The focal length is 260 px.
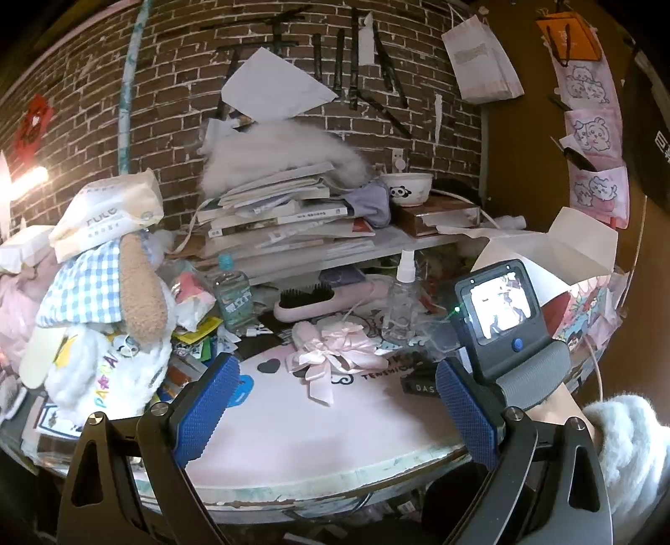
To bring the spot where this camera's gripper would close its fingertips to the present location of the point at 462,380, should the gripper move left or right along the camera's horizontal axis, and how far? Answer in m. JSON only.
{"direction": "right", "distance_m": 0.050}

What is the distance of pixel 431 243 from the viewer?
451 millimetres

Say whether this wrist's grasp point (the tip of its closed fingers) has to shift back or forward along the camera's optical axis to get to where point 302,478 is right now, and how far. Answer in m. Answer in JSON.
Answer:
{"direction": "forward", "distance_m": 0.045}

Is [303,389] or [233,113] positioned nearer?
[303,389]

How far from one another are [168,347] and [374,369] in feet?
0.781

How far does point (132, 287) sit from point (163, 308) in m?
0.039

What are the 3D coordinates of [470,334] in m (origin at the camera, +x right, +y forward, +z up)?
(0.105, 0.177, -0.037)

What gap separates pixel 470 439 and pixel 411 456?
158 millimetres

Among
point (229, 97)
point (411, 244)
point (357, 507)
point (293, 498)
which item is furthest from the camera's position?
point (229, 97)

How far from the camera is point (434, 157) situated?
74.5 cm

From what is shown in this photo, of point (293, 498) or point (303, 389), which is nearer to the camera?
point (293, 498)

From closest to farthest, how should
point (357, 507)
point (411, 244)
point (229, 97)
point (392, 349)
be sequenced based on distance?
point (357, 507) → point (392, 349) → point (411, 244) → point (229, 97)

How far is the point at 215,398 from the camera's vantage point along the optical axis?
88 millimetres

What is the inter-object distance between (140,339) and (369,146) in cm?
74.4

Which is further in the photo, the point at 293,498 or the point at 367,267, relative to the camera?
the point at 367,267

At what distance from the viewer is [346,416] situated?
238 millimetres

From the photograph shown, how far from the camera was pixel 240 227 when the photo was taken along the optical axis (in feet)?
1.448

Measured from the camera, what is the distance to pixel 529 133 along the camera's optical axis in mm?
506

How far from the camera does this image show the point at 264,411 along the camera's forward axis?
24.1 centimetres

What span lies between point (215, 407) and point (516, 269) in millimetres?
242

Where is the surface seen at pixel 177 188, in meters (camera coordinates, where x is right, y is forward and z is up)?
(-0.450, 0.600, 0.280)

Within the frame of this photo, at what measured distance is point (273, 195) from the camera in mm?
412

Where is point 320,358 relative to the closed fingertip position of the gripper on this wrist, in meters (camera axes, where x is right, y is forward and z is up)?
(-0.016, 0.153, -0.047)

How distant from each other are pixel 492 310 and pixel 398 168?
2.190ft

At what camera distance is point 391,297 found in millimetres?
323

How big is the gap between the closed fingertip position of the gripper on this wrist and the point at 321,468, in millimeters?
138

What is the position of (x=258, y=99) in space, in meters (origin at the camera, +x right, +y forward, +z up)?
(-0.210, 0.549, 0.512)
